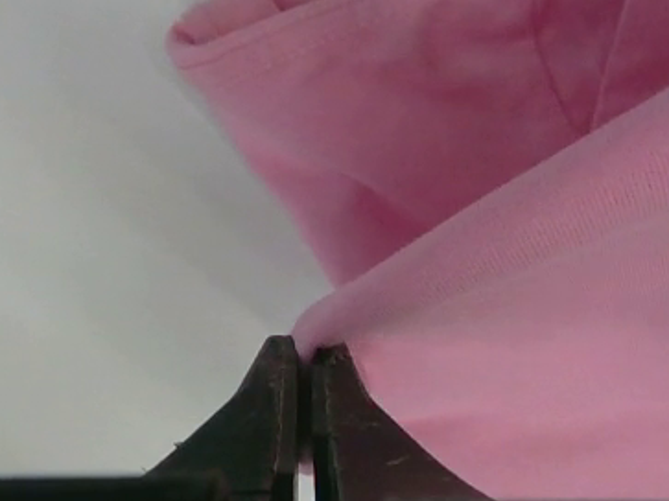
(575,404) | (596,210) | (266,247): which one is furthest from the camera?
(266,247)

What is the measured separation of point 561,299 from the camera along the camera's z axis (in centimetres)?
16.5

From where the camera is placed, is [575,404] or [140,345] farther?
[140,345]

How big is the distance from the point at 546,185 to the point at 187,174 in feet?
0.392

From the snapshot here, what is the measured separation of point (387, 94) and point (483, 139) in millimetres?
29

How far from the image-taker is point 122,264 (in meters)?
0.235

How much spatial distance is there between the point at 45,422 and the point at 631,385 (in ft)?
0.658

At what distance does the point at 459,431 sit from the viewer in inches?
7.49

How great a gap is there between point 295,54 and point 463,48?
0.148 feet

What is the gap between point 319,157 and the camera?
20.6 cm

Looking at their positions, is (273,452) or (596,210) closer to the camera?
(273,452)

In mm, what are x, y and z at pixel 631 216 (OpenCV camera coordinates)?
(58, -7, 143)

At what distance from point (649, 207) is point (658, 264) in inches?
1.10

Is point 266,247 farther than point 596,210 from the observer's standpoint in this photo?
Yes

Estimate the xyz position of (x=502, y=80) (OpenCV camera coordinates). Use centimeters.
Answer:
(4.4, -4.5, 19.4)

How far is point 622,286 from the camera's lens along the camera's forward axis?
16.7cm

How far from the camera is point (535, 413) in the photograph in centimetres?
19.1

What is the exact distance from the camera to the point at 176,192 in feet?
0.733

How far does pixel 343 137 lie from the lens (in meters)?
0.203

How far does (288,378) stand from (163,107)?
4.99 inches

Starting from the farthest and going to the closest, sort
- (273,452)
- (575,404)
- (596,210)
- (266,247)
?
(266,247), (575,404), (596,210), (273,452)

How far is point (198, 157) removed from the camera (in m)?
0.219

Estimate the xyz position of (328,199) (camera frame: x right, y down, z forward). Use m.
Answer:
(-0.002, -0.015, 0.210)
